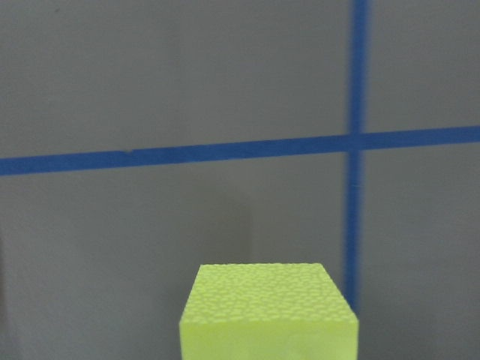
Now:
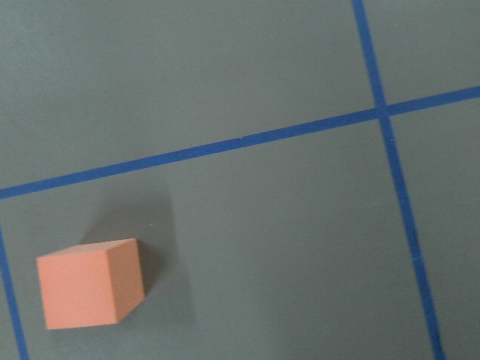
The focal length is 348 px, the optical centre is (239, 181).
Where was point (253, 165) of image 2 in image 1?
out of view
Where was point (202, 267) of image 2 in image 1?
out of view
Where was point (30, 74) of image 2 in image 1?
out of view
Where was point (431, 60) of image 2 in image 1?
[228, 115]
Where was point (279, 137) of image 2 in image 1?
[28, 167]
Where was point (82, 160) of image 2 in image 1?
out of view
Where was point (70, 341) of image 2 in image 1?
out of view
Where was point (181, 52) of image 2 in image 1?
out of view
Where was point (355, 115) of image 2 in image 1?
[129, 160]
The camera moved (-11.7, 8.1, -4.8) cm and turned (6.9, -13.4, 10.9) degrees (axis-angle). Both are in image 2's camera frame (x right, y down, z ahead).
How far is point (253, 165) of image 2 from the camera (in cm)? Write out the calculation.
In image 1: out of view, so can't triangulate
Depth by eye ≈ 31.2 cm
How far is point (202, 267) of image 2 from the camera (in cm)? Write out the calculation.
In image 1: out of view, so can't triangulate
Depth by eye ≈ 32.5 cm
